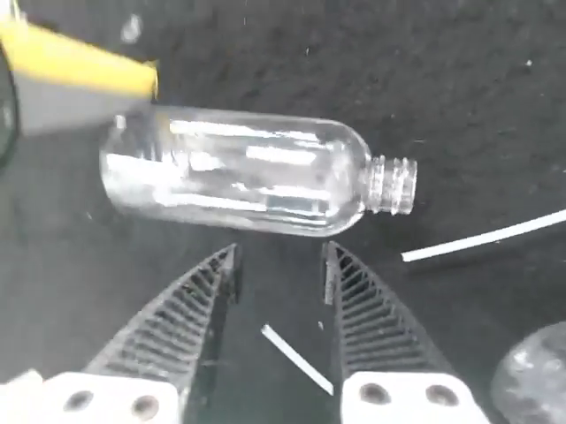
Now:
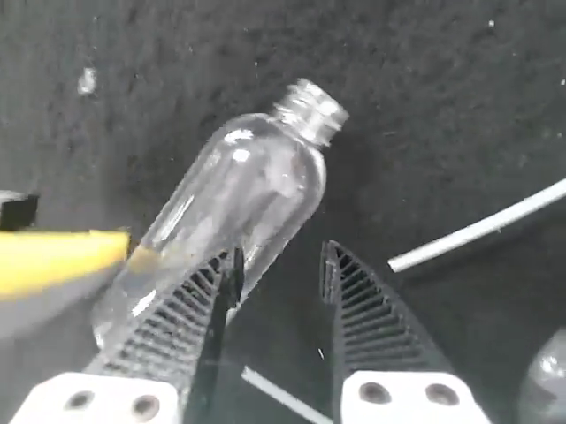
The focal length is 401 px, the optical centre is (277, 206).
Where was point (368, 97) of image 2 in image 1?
[407, 105]
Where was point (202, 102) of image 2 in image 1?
[246, 78]
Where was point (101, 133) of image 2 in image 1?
hidden
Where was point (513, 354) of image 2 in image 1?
[491, 348]
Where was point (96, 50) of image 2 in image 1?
[143, 4]
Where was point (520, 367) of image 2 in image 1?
[495, 359]
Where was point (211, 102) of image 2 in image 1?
[256, 80]
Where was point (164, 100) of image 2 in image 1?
[207, 68]
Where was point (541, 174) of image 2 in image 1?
[544, 201]
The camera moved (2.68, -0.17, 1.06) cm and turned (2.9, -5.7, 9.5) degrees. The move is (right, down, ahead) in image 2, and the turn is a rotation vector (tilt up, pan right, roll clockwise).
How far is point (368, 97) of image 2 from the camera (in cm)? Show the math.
In image 1: (407, 105)
Lens distortion: small
Without the rotation = (407, 105) rotated by (-2.9, 5.7, -9.5) degrees = (433, 99)
Disparity in x = 433 − 368 = 65 px
Pixels from centre = 433 − 277 = 156 px
Depth = (focal length × move right − pixels from centre × move ahead) / disparity = (401 × 2.68 − 156 × 1.06) / 65 = (1074.68 − 165.36) / 65 = 909.32 / 65 = 14.0 cm
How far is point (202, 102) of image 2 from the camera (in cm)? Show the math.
In image 1: (246, 78)
Lens distortion: small
Without the rotation = (246, 78) rotated by (-2.9, 5.7, -9.5) degrees = (267, 104)
Disparity in x = 267 − 202 = 65 px
Pixels from centre = 267 − 277 = -10 px
Depth = (focal length × move right − pixels from centre × move ahead) / disparity = (401 × 2.68 − (-10) × 1.06) / 65 = (1074.68 − (-10.6)) / 65 = 1085.28 / 65 = 16.7 cm
